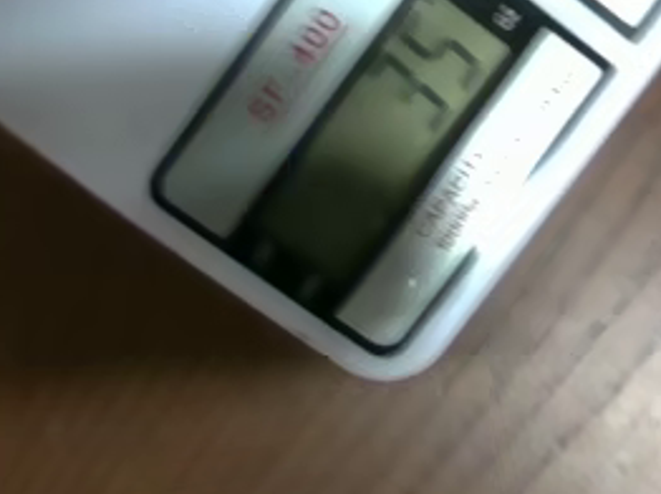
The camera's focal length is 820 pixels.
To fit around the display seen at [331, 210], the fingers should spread 1.9 centimeters.
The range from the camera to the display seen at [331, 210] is 14.6 centimeters.
